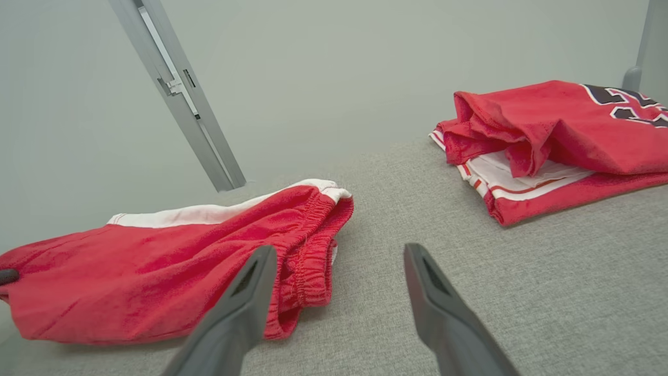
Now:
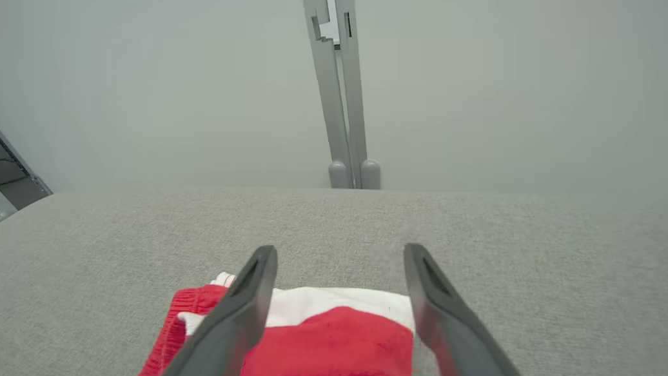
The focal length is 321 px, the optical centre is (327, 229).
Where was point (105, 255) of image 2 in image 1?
hidden
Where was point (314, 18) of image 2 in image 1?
[160, 79]
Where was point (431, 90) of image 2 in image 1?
[273, 113]
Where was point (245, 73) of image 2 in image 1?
[116, 138]
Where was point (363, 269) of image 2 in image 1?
hidden
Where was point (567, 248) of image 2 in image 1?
[353, 169]
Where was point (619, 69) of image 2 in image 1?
[394, 63]
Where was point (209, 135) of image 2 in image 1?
[97, 202]
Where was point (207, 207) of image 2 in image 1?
hidden
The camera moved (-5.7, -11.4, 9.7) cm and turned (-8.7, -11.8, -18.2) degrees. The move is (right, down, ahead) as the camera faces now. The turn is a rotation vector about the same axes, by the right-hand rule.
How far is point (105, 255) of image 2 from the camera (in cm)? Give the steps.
In image 1: hidden, so can't triangulate
Estimated depth ≈ 33.0 cm
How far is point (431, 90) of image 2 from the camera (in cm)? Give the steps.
In image 1: (273, 113)
Lens distortion: small
Corrected for the turn = (273, 113) rotated by (8.7, 11.8, 18.2) degrees = (387, 54)
Parallax in x = 387 − 431 = -44 px
Pixels from centre = 387 − 327 = 60 px
Depth = (focal length × move right − pixels from centre × move ahead) / parallax = (321 × (-5.7) − 60 × 9.7) / (-44) = (-1829.7 − 582) / (-44) = -2411.7 / (-44) = 54.8 cm
